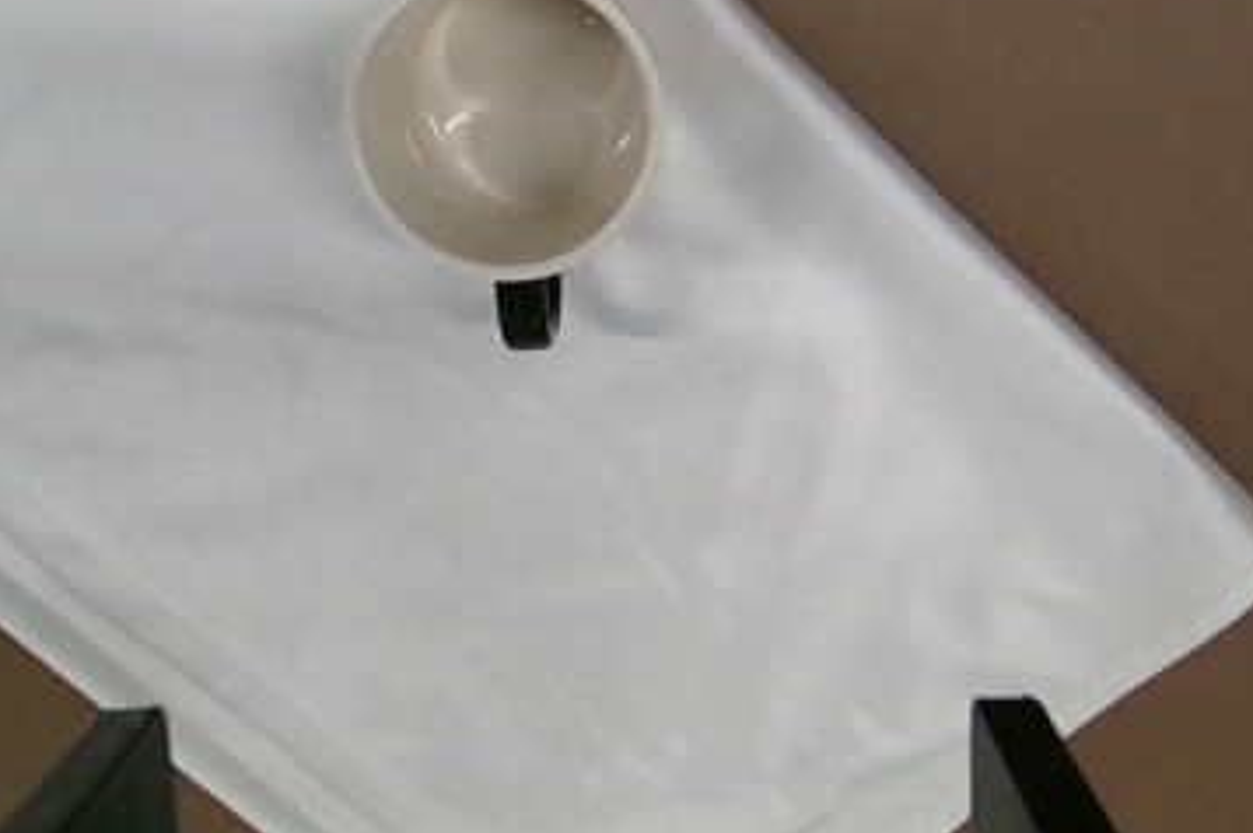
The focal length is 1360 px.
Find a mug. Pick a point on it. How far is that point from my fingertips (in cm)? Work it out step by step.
Where the fingertips would meet: at (577, 722), depth ≈ 16.4 cm
Mug: at (509, 113), depth ≈ 46.8 cm
Ahead = object depth - fingertip depth = 46.8 - 16.4 = 30.4 cm
Right of the fingertips ≈ -4.3 cm
Down from the fingertips ≈ -10.0 cm
Distance = sqrt(ahead^2 + right^2 + down^2) = sqrt(30.4^2 + (-4.3)^2 + (-10.0)^2) = 32.3 cm
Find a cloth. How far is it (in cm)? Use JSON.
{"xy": [68, 85], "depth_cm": 47.3}
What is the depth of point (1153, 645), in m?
0.492
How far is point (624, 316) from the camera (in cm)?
48.0
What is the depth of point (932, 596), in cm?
49.6
